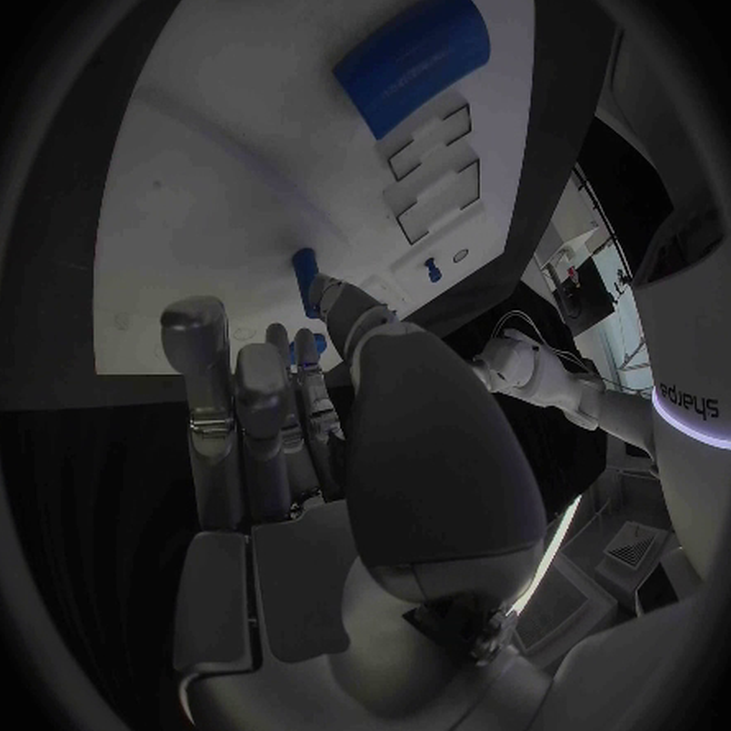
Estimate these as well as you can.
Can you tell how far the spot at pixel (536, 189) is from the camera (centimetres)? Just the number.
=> 18.8
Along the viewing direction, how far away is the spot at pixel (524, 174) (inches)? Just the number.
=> 6.4
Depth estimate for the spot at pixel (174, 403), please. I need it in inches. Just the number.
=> 10.1
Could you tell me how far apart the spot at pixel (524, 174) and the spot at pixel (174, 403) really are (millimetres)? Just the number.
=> 505
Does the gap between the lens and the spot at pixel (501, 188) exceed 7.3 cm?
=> yes
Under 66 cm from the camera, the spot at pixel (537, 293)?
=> no
